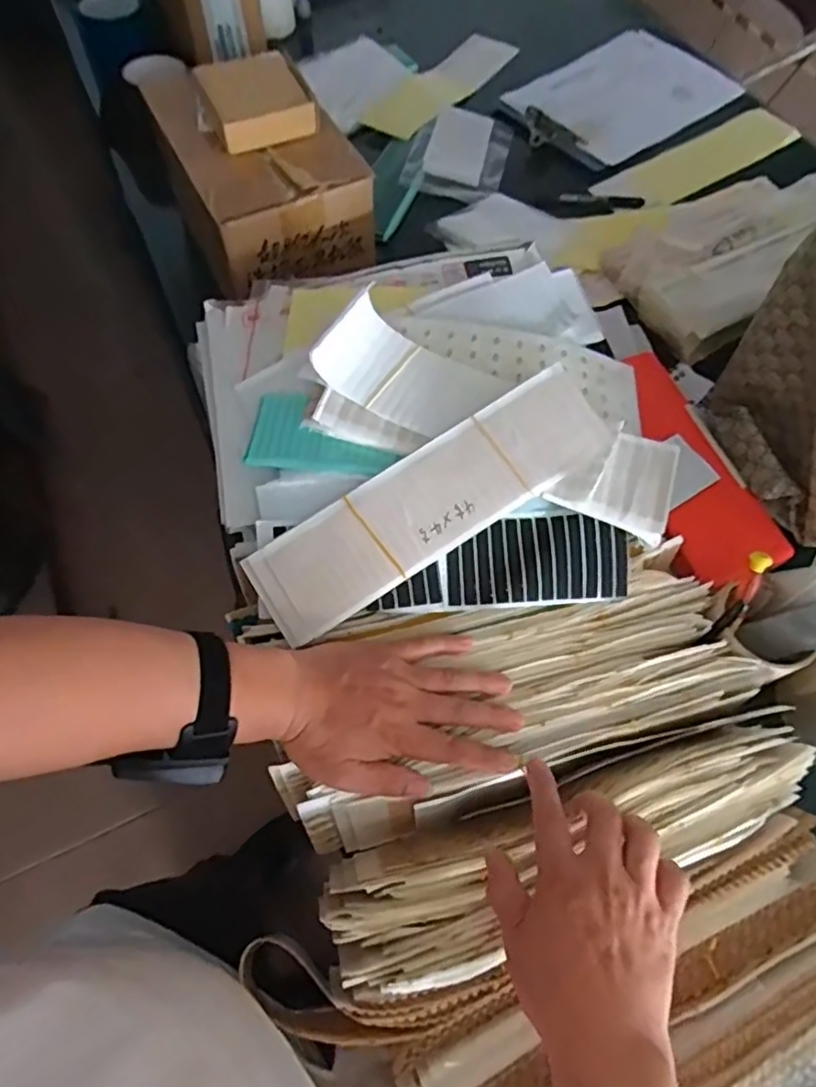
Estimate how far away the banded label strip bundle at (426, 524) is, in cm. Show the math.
Endpoints: (267, 609), (587, 404)
Actual span ≈ 29.5 cm
Span in the image = √((587 - 267)² + (609 - 404)²) = 380 px
Focal length ≈ 640 px
Distance from the camera = focal length · actual span / span in the image = 640 · 29.5 / 380 = 49.7 cm
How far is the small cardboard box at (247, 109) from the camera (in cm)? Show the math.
Endpoints: (211, 126), (311, 98)
Actual span ≈ 10.6 cm
Span in the image = √((311 - 211)² + (126 - 98)²) = 104 px
Distance from the camera = focal length · actual span / span in the image = 640 · 10.6 / 104 = 65.2 cm
